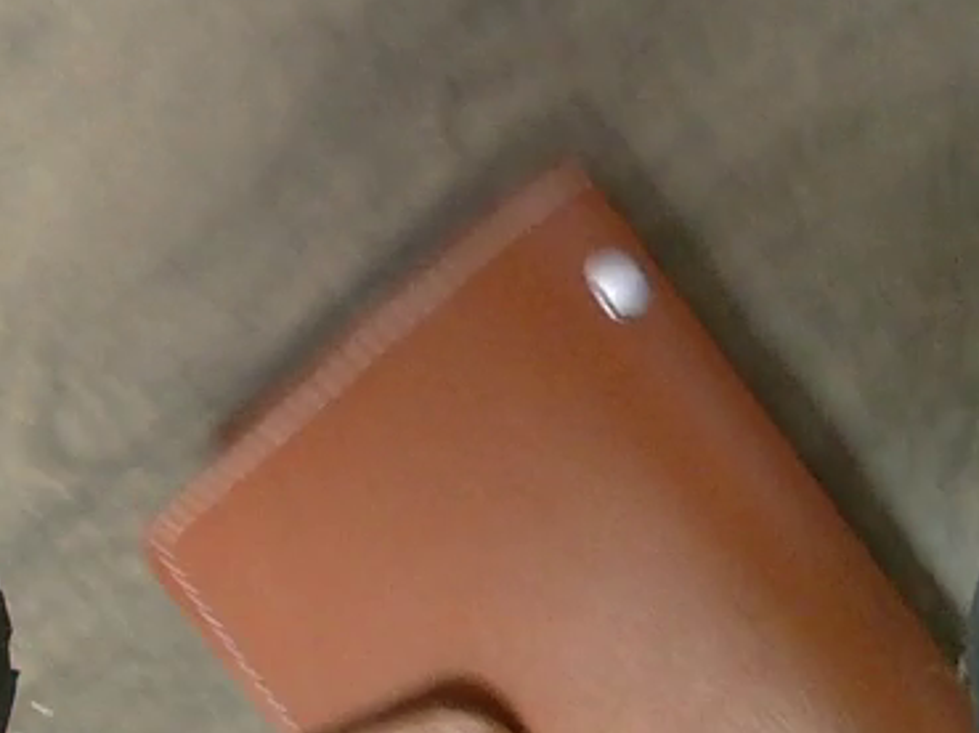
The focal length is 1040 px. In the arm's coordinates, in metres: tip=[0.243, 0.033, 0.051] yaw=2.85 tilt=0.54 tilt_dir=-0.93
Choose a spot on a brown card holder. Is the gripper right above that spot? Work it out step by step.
Brown card holder: at (558, 628)
Where the gripper would land: (579, 538)
Gap right in the image ~ -0.002 m
Gap up in the image ~ -0.011 m
Image right, in the arm's axes = (cos(yaw), sin(yaw)) = (cos(2.85), sin(2.85)) = (-0.958, 0.287)
Image up, in the arm's axes = (-sin(yaw), cos(yaw)) = (-0.287, -0.958)
Move = gap right * image right + gap up * image up = -0.002 * (-0.958, 0.287) + (-0.011) * (-0.287, -0.958) = (0.005, 0.010) m
Target = tip + move = (0.243, 0.033) + (0.005, 0.010) = (0.248, 0.043) m
Distance to move = sqrt(0.005**2 + 0.010**2) = 0.011 m
Lined up (within 0.02 m)? 0.011 < 0.02, so yes
